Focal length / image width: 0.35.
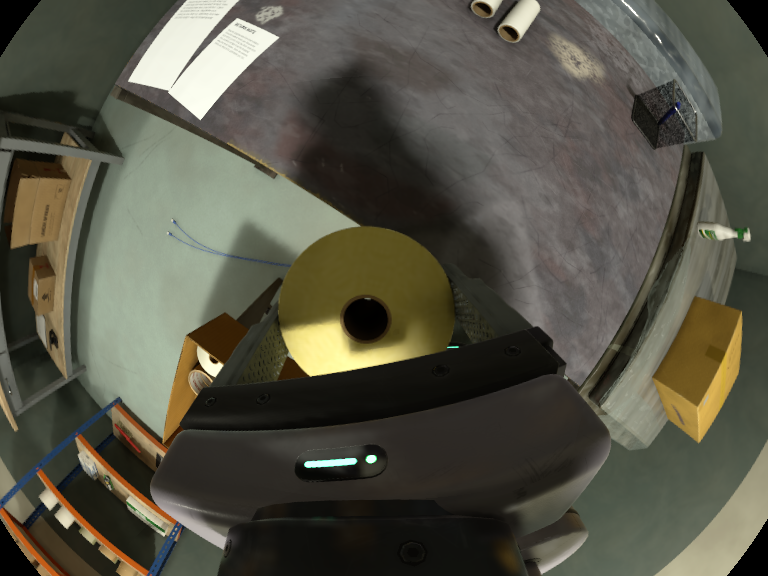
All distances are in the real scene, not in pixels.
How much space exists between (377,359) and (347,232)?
0.247 feet

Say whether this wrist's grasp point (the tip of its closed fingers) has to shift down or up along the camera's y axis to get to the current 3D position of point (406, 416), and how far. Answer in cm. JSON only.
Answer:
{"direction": "down", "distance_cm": 2.2}

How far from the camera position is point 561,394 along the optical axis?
0.05 metres

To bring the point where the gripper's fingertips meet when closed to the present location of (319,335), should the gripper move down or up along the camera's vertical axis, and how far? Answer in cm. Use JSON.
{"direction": "down", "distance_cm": 2.1}

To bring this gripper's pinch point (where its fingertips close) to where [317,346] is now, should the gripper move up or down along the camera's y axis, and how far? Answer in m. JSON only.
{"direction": "down", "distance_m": 0.028}

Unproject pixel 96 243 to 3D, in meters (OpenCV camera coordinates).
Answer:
(-1.760, -0.272, 0.957)

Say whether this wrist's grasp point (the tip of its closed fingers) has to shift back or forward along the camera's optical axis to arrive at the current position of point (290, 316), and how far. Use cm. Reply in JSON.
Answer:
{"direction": "back", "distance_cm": 3.5}

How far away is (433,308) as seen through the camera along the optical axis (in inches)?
5.96

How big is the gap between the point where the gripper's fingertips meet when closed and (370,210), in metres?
0.12

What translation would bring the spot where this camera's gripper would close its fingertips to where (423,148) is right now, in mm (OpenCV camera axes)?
(55, -155, 75)

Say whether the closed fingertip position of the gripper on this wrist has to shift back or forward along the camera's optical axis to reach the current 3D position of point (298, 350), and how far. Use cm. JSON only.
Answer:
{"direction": "back", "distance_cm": 3.1}

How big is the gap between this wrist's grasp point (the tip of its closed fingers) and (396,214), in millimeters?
124

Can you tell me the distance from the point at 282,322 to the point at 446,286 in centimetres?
9.7

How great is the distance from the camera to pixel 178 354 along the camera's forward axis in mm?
1099

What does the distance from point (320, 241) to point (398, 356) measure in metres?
0.08

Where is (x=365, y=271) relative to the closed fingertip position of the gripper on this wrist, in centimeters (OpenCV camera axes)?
(0.2, -1.5, -3.9)

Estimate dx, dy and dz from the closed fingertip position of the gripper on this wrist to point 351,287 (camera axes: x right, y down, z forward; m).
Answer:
(-0.006, -0.006, -0.037)

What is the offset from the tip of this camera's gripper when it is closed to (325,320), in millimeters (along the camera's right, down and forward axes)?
(-21, 12, -34)

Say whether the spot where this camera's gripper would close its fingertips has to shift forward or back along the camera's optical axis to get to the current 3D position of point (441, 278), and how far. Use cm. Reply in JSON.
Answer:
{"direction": "back", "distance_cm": 3.7}

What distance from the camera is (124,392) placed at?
1.16m
